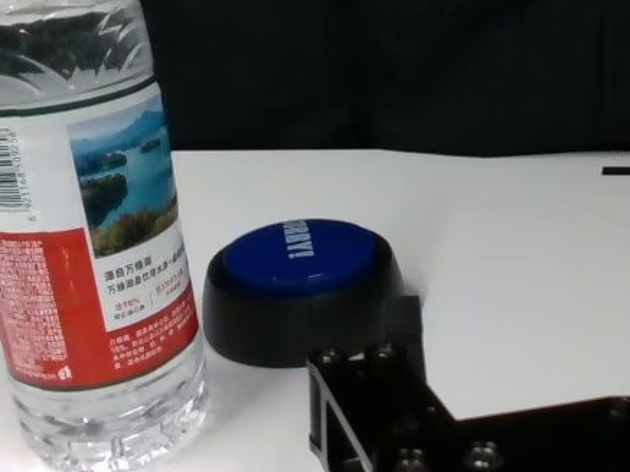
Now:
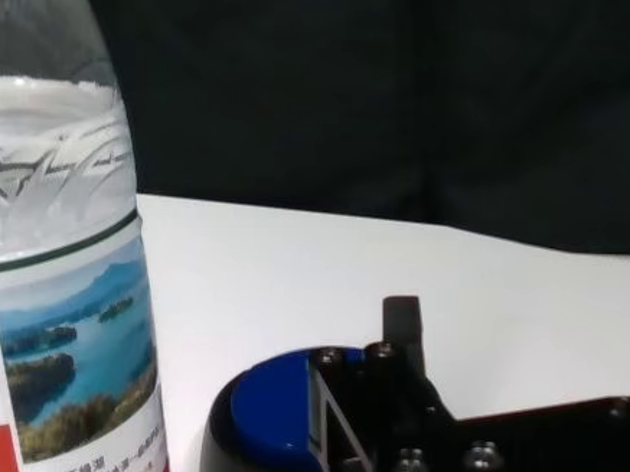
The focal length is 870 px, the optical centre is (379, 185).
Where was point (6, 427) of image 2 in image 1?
[81, 230]
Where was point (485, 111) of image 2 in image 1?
[403, 43]
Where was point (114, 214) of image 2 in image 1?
[143, 72]
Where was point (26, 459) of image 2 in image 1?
[97, 255]
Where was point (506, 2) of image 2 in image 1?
out of view
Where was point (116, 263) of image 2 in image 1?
[147, 110]
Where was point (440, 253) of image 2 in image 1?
[376, 169]
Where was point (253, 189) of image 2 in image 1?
[203, 136]
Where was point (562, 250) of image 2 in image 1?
[479, 156]
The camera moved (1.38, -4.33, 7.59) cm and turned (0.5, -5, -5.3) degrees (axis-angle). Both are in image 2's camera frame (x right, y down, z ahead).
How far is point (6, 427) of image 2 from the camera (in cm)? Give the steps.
Match in image 1: (81, 230)
Lens distortion: small
Without the rotation = (81, 230) rotated by (-0.5, 5, 5.3) degrees = (160, 213)
Disparity in y = 213 − 427 = -214 px
Pixels from centre = 213 − 185 = 28 px
Depth = (focal length × move down − pixels from centre × move ahead) ÷ disparity = (870 × (-4.33) − 28 × 7.59) ÷ (-214) = (-3767.1 − 212.52) ÷ (-214) = -3979.62 ÷ (-214) = 18.6 cm
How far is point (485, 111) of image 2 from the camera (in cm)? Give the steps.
Match in image 1: (403, 43)
Lens distortion: small
Without the rotation = (403, 43) rotated by (-0.5, 5, 5.3) degrees = (492, 56)
Disparity in y = 56 − 111 = -55 px
Pixels from centre = 56 − 185 = -129 px
Depth = (focal length × move down − pixels from centre × move ahead) ÷ disparity = (870 × (-4.33) − (-129) × 7.59) ÷ (-55) = (-3767.1 − (-979.11)) ÷ (-55) = -2787.99 ÷ (-55) = 50.7 cm
